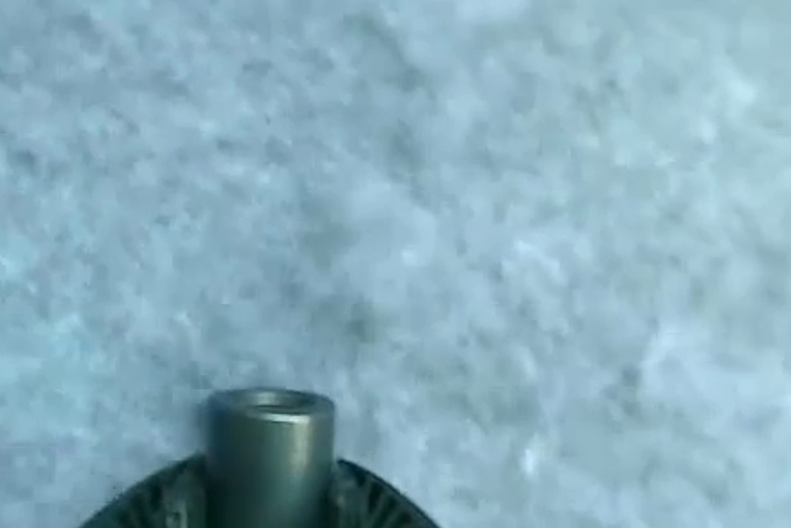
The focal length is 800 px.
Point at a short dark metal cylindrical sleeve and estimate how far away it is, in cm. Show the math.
Location: (269, 434)
Edge pixels: (206, 521), (322, 525)
Span in the image = √((322 - 206)² + (525 - 521)²) = 116 px
Actual span ≈ 1.6 cm
Distance from the camera = focal length × actual span / span in the image = 800 × 1.6 / 116 = 11.0 cm
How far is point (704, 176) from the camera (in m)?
0.120
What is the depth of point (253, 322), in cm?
12.2
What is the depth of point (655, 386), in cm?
12.3
